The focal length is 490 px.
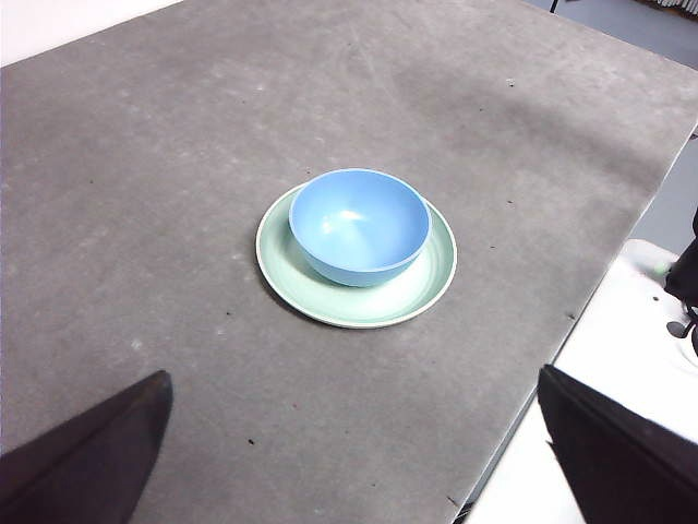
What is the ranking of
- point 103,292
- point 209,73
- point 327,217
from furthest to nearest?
1. point 209,73
2. point 327,217
3. point 103,292

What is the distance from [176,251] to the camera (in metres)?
0.50

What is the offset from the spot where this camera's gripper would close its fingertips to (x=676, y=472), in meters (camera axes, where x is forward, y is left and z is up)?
(-0.048, -0.048, -0.002)

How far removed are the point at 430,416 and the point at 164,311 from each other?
0.26 m

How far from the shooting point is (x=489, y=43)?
832 mm

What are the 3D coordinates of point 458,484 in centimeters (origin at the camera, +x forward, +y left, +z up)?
(38.0, -7.7, -16.9)

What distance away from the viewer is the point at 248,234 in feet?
1.72

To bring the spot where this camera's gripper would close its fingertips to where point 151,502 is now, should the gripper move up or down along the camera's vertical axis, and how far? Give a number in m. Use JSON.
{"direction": "down", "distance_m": 0.141}

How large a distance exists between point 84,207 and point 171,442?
0.28m

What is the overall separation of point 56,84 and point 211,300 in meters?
0.42

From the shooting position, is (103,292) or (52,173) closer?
(103,292)

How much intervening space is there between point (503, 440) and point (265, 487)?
0.19m

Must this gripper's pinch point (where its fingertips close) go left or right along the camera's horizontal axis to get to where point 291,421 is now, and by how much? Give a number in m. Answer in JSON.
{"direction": "left", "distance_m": 0.054}

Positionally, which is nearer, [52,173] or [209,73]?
[52,173]

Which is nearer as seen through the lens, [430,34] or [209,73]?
[209,73]

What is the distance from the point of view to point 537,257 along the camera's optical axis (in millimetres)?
536

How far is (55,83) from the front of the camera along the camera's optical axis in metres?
0.66

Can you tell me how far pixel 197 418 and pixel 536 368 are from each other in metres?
0.29

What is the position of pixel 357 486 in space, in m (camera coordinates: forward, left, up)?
(0.373, 0.000, -0.168)

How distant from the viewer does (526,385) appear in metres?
0.44

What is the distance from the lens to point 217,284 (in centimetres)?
47.9

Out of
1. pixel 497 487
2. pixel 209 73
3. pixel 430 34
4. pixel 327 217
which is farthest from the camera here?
pixel 430 34

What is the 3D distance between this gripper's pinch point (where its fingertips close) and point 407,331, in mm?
345

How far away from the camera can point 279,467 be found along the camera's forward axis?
1.238 feet

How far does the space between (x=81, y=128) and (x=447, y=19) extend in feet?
2.04

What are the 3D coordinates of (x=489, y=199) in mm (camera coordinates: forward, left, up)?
(589, -157, 76)

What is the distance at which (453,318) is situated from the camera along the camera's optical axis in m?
0.48
